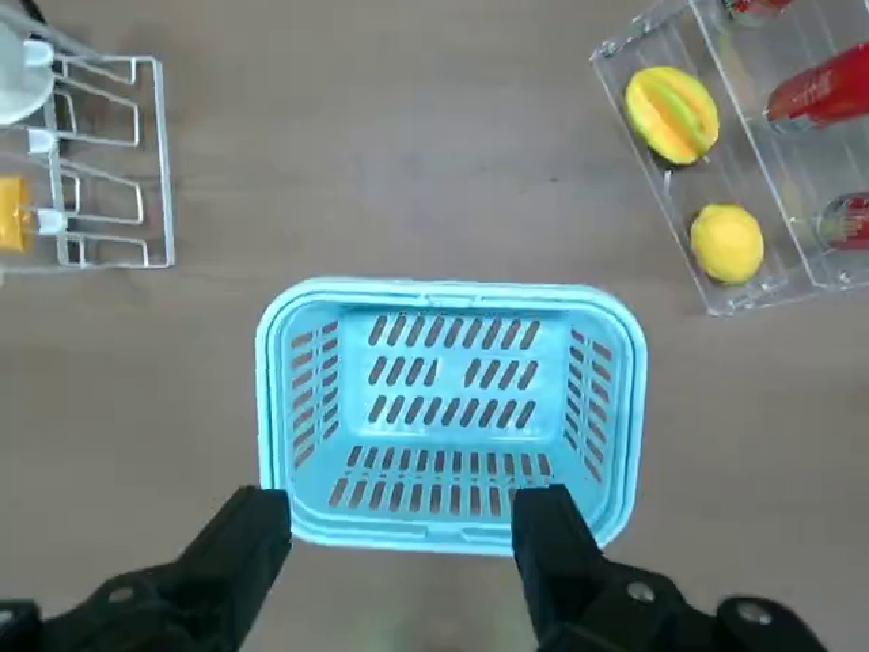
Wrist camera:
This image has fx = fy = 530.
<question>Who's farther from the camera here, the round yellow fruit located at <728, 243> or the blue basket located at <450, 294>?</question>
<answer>the round yellow fruit</answer>
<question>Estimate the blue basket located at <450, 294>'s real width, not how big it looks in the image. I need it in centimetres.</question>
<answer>32.3 centimetres</answer>
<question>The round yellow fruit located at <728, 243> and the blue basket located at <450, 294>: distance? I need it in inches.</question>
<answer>11.8 inches</answer>
